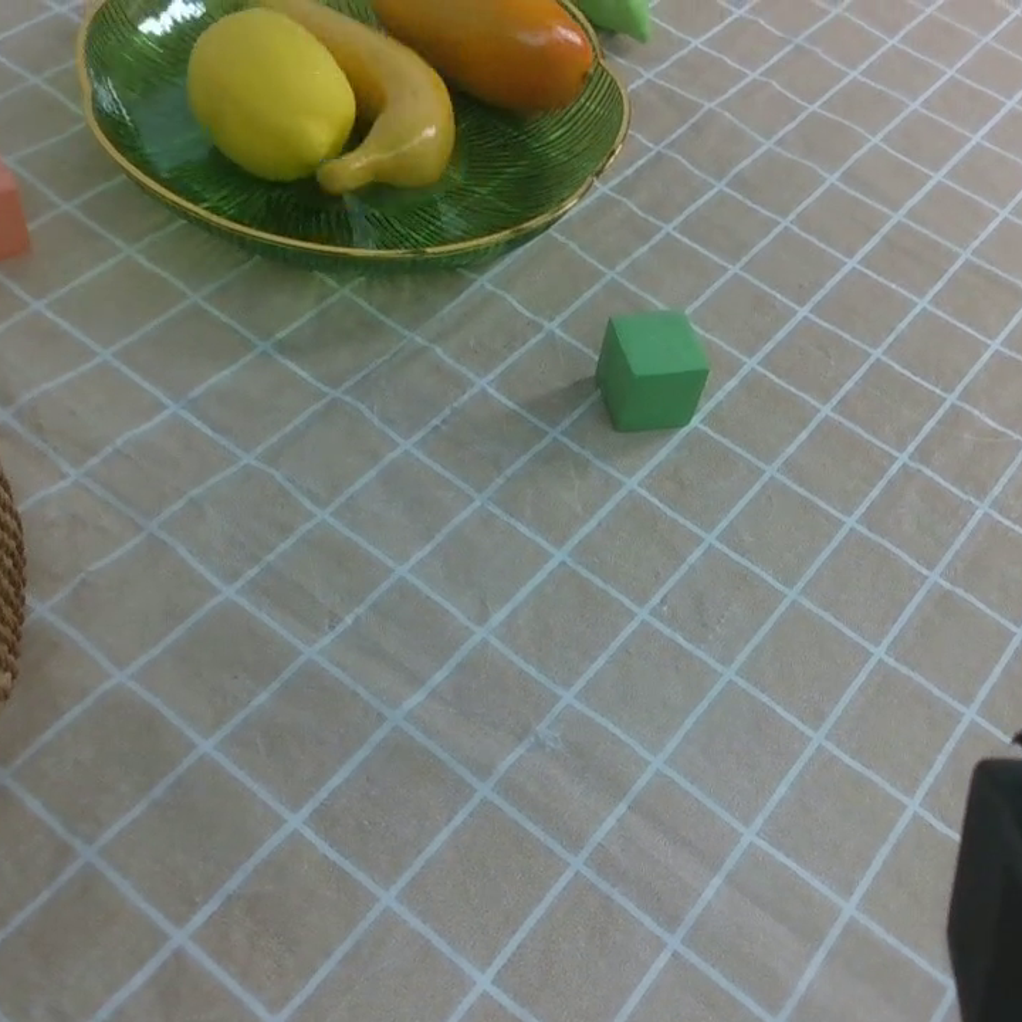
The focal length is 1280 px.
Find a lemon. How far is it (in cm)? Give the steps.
Location: (271, 97)
Edge pixels: (211, 135), (326, 51)
Span in the image = √((326 - 211)² + (135 - 51)²) = 142 px
Actual span ≈ 6.4 cm
Depth = focal length · actual span / span in the image = 1280 · 6.4 / 142 = 57.7 cm
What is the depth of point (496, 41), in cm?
60.7
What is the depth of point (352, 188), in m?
0.586
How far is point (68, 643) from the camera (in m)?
0.459
